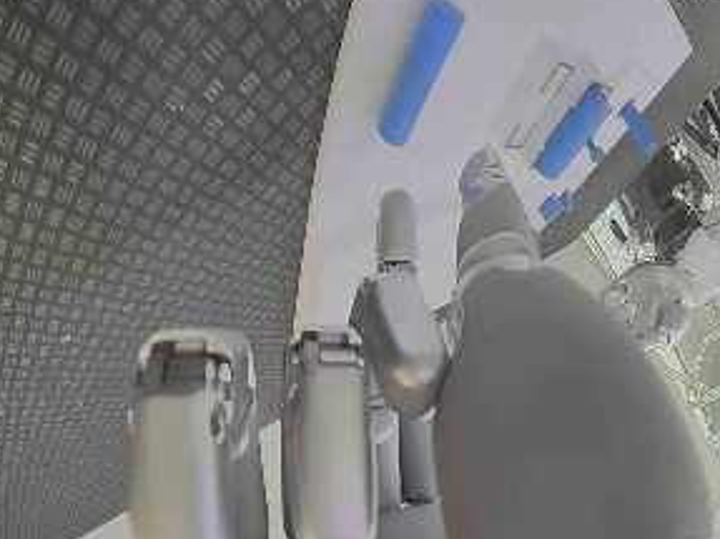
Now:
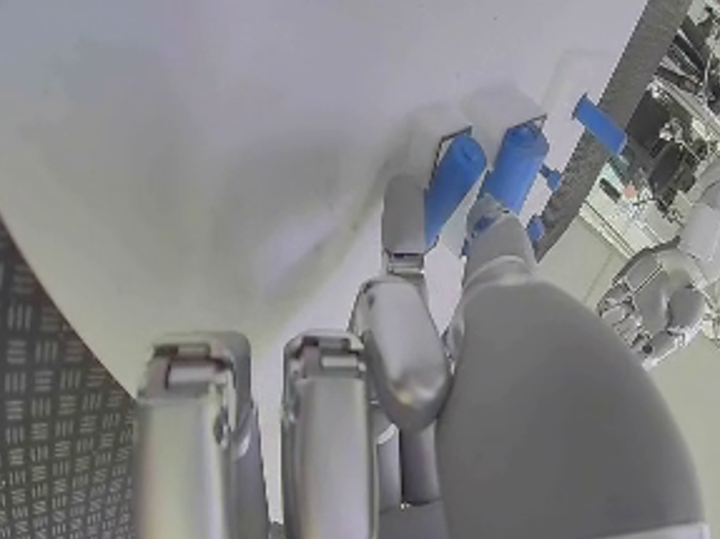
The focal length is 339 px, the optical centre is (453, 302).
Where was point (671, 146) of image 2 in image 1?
[680, 207]
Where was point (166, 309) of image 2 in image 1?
[390, 55]
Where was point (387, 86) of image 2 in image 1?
[544, 11]
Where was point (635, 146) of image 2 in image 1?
[647, 196]
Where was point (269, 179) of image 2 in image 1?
[478, 20]
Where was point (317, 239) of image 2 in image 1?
[472, 83]
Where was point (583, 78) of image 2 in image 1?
[633, 85]
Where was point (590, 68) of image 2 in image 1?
[640, 79]
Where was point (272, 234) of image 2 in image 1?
[459, 56]
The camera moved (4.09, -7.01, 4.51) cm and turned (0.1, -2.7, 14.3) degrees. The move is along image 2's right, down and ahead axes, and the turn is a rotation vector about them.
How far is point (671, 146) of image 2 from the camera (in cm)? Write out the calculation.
In image 1: (680, 207)
Lens distortion: too large to triangulate
Estimated depth ≈ 140.1 cm
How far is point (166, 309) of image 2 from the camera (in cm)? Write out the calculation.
In image 1: (390, 55)
Lens distortion: too large to triangulate
Estimated depth ≈ 7.3 cm
